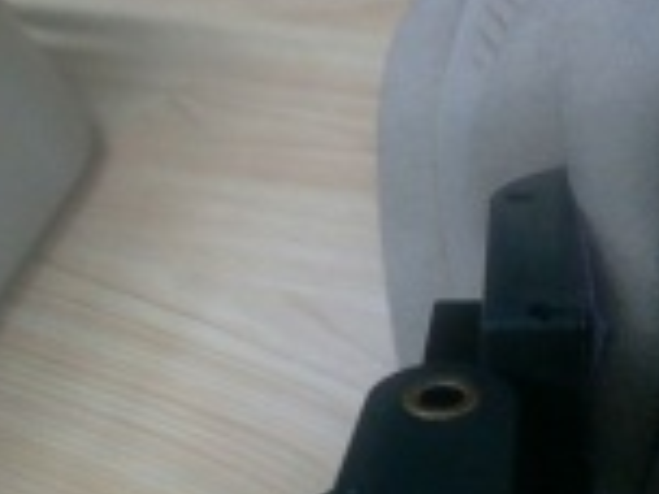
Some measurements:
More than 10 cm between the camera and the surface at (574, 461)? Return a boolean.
false
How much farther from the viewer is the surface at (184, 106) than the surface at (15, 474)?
about 6.1 cm
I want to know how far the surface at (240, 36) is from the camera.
about 34.8 cm
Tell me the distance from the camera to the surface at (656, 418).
about 8.9 cm
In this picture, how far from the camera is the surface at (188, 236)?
about 30.4 cm
